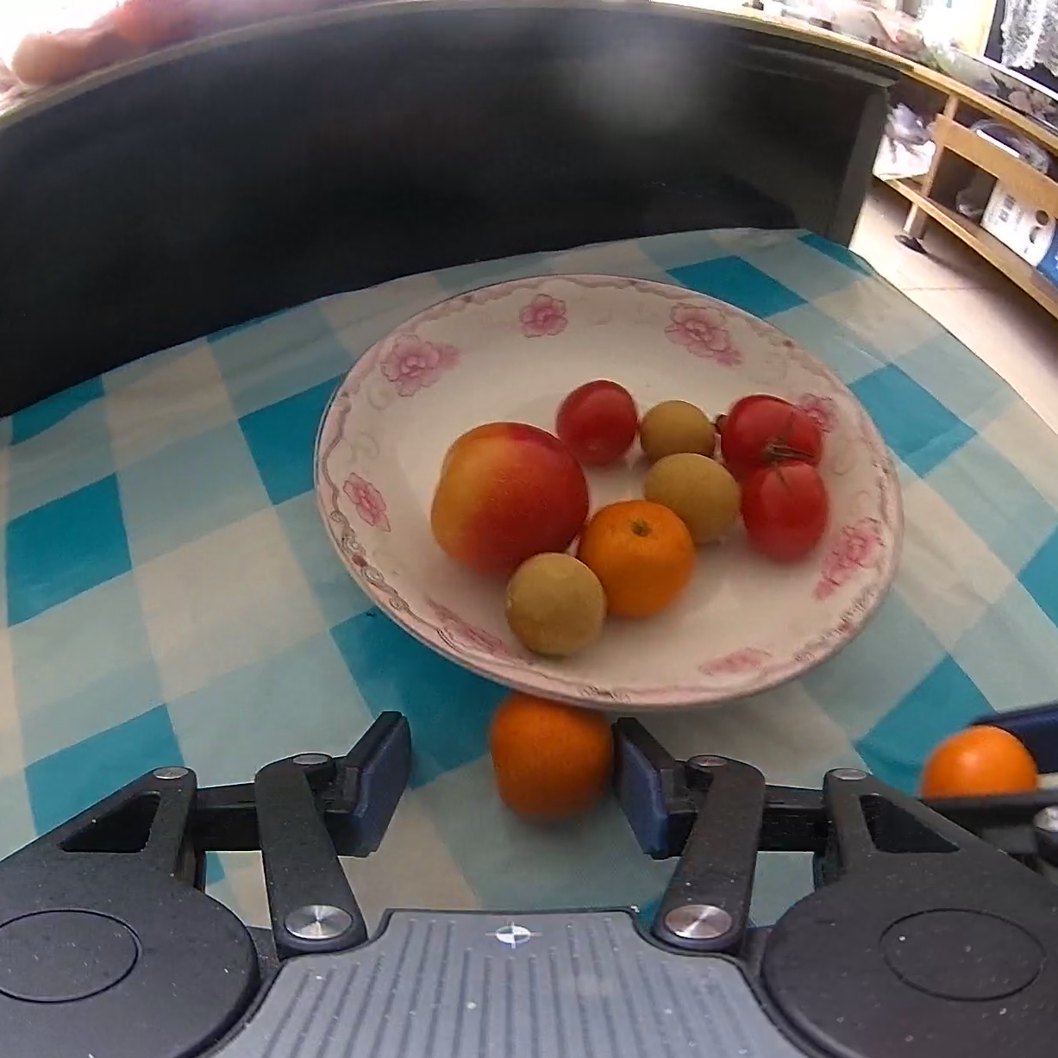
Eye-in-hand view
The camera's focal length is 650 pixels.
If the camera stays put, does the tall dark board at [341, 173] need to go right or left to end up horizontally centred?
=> right
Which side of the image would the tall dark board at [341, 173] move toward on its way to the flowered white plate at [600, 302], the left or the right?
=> right
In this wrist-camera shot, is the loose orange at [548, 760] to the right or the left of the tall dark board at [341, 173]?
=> right
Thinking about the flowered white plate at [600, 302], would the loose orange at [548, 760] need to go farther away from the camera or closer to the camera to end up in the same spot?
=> farther
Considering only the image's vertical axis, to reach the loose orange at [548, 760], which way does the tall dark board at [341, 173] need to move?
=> down
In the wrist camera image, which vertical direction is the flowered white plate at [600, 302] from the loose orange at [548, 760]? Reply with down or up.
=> up
